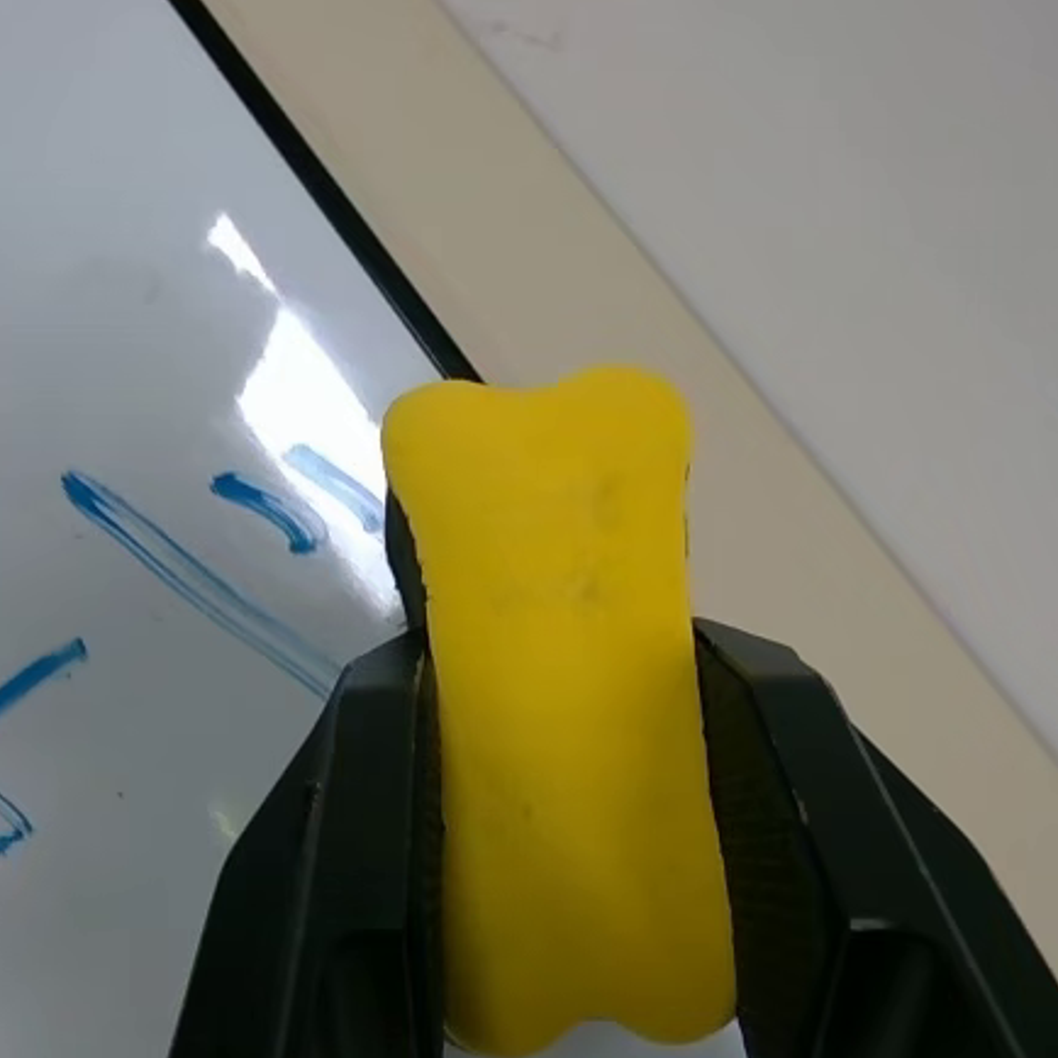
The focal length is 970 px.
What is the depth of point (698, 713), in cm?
8.7
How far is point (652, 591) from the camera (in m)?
0.090
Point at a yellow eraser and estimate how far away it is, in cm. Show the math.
Pixel: (586, 905)
Opposite edges: (533, 391), (588, 1020)
Size in pixels = √((588 - 533)² + (1020 - 391)²) = 631 px
True size ≈ 5.8 cm
Distance from the camera = focal length × true size / size in pixels = 970 × 5.8 / 631 = 8.9 cm
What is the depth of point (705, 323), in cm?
16.5
